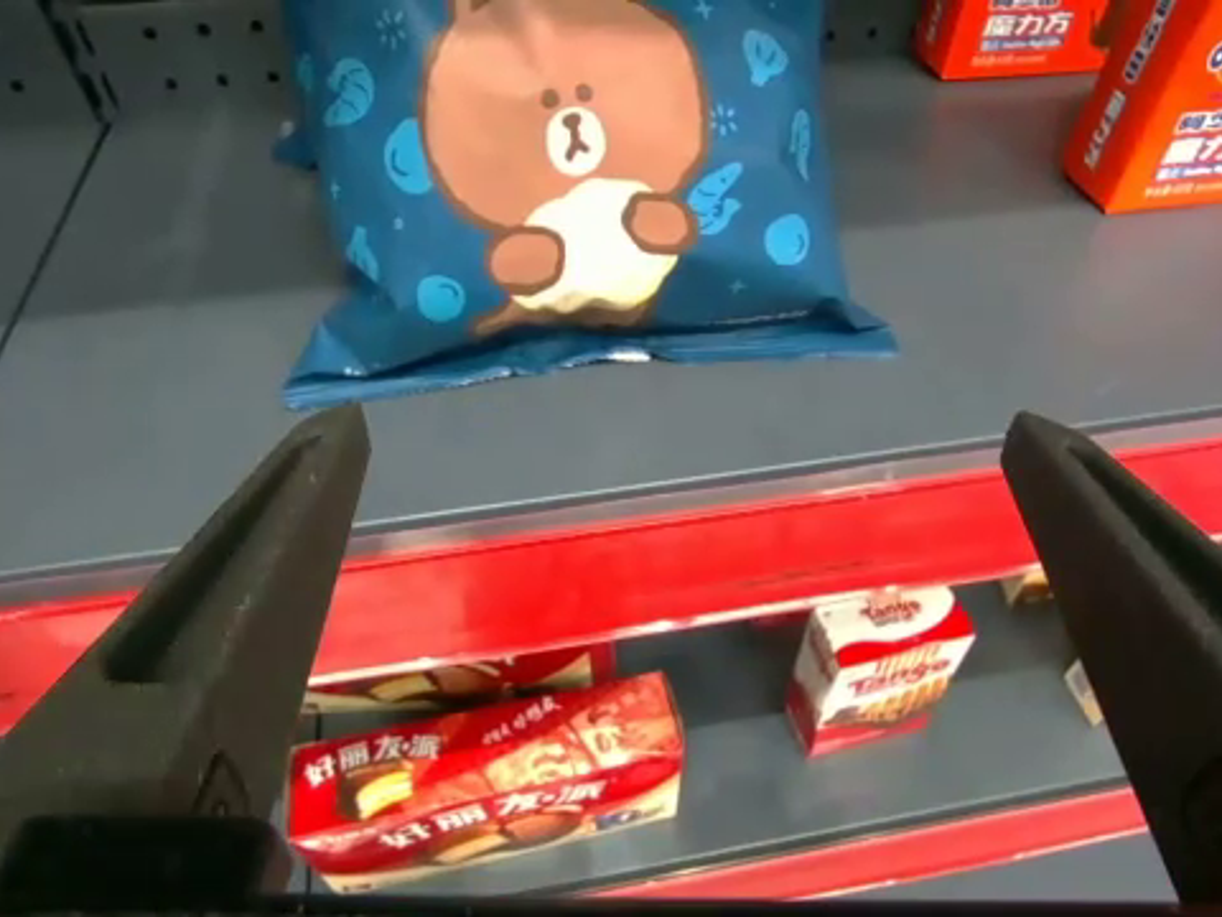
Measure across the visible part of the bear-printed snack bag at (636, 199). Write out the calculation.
Physical size ≈ 16.1 cm
Edges: (330, 203), (829, 198)
Size in the image = √((829 - 330)² + (203 - 198)²) = 499 px
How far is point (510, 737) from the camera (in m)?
0.525
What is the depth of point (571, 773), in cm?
51.8
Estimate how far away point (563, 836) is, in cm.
58.3
